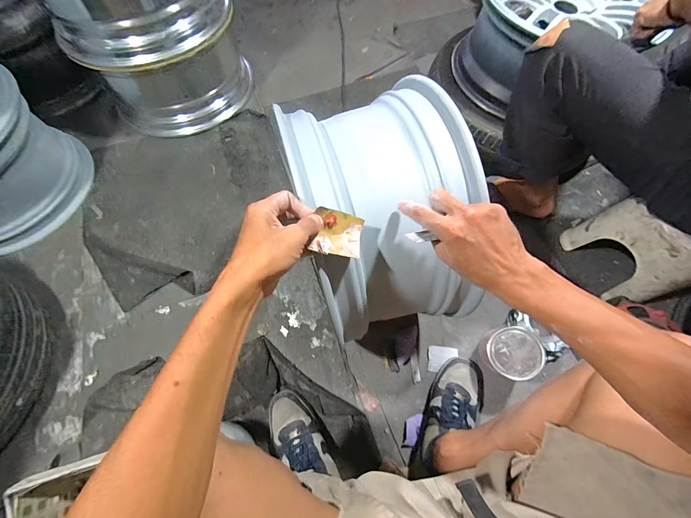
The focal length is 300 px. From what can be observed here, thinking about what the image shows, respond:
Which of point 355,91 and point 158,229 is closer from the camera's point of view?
point 158,229

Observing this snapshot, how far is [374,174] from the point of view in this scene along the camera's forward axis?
427 millimetres

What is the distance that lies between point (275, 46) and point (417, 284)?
1180mm

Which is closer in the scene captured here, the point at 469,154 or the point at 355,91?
the point at 469,154

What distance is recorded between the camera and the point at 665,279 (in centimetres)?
62.1

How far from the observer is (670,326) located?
0.644 metres

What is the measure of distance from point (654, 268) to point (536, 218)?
0.260 meters

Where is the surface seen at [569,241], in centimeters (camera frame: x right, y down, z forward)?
(59.7, -4.6, 79.4)

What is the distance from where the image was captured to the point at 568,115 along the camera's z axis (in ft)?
1.758

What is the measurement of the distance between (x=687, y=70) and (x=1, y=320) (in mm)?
1636

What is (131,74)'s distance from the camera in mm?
850

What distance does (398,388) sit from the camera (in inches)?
26.75

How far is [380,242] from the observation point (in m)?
0.410

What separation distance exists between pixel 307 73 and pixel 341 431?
1132 mm

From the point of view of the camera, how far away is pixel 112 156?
95.1 cm

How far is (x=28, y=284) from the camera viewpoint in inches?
28.52

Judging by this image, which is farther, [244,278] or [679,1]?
[679,1]

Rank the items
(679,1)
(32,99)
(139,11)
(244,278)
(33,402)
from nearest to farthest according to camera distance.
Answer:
(244,278) < (679,1) < (33,402) < (139,11) < (32,99)

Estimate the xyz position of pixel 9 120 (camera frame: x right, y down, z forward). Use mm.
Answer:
(-864, -357, 767)

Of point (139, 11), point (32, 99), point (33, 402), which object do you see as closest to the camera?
point (33, 402)

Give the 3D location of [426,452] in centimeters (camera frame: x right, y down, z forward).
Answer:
(15.5, 37.2, 57.2)

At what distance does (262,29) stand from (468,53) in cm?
87.2

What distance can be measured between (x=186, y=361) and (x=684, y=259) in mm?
861
